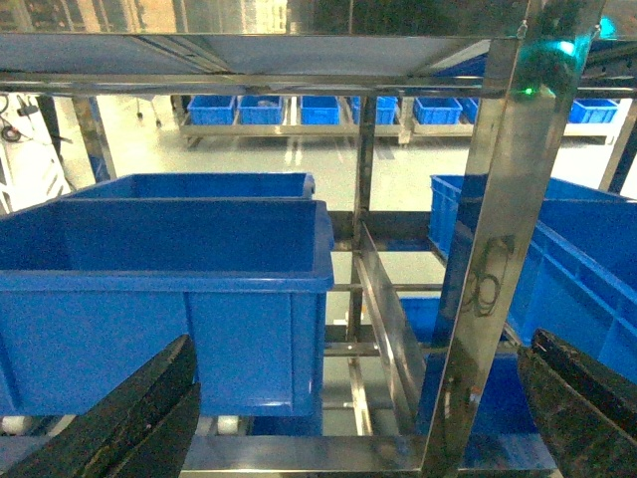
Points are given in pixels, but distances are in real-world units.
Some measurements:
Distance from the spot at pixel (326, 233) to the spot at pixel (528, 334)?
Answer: ~30 centimeters
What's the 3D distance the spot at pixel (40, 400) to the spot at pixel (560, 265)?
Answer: ~60 centimeters
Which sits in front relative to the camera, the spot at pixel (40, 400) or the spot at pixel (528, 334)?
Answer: the spot at pixel (40, 400)
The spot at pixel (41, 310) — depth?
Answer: ~39 centimeters
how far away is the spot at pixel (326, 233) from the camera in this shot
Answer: ~51 centimeters
